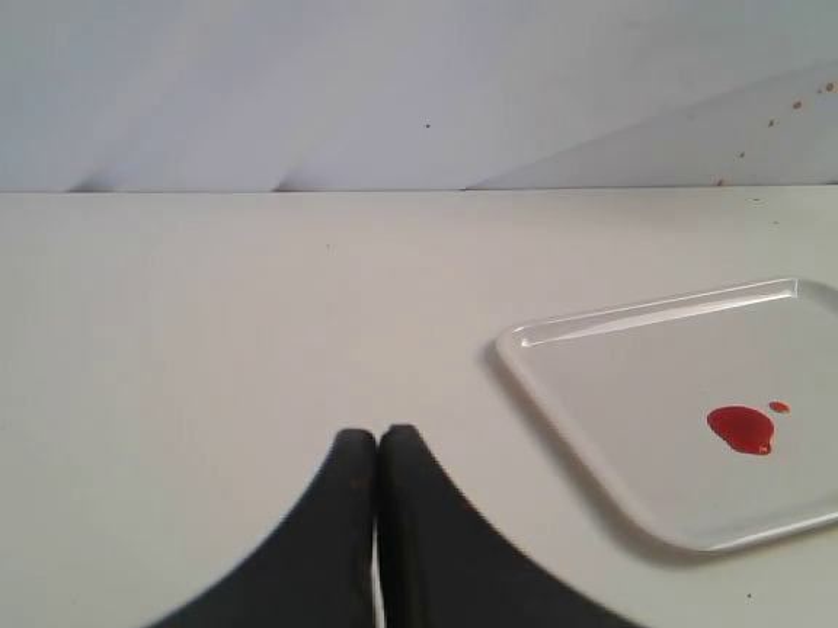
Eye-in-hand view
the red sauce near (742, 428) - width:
3.1 centimetres
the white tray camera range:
42.1 centimetres
